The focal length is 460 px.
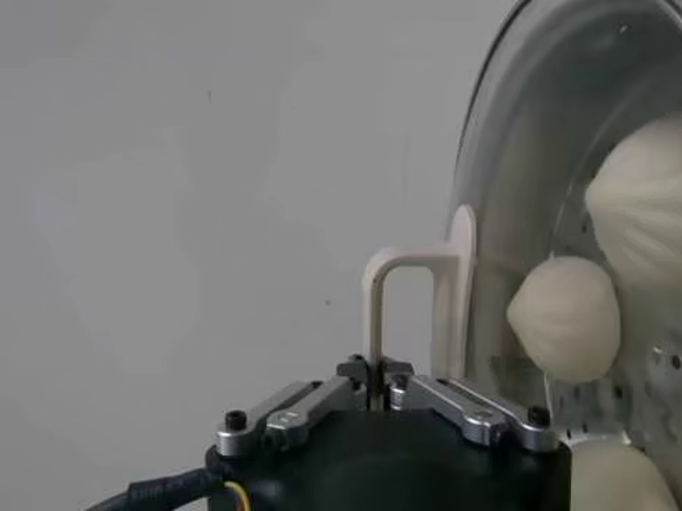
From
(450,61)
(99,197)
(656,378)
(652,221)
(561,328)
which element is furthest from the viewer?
(99,197)

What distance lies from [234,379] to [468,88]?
430 millimetres

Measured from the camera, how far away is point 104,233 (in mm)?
536

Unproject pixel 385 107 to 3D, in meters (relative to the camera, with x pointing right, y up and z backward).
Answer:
(0.049, 0.161, -0.497)

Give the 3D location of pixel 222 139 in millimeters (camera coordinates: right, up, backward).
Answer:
(-131, 128, -508)

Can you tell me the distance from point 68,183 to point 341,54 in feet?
1.130

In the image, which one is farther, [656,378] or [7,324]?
[7,324]

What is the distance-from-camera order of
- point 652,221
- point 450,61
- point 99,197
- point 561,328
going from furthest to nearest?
point 99,197, point 450,61, point 561,328, point 652,221

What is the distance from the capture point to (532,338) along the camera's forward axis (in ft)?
0.900

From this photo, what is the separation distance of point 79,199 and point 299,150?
0.866 feet

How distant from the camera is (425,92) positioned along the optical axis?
0.494 m

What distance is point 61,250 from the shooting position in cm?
54.4

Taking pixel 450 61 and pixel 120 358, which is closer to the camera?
pixel 450 61

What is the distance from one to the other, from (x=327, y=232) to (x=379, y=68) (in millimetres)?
186

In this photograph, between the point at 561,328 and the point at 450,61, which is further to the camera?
the point at 450,61

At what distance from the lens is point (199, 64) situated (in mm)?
497

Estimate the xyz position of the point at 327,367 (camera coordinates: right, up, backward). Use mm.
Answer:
(-16, -134, -546)

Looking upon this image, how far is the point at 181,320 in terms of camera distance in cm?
54.2

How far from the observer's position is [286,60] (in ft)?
1.616

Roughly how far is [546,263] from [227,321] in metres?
0.373

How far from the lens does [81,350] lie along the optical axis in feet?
1.844

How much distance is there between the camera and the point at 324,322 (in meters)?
0.537

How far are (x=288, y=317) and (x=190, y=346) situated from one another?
12.3cm
